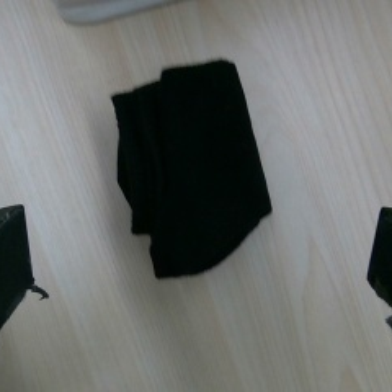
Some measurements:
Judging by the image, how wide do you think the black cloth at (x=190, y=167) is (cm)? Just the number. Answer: 8.0
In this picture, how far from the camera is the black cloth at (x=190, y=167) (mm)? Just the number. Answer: 191
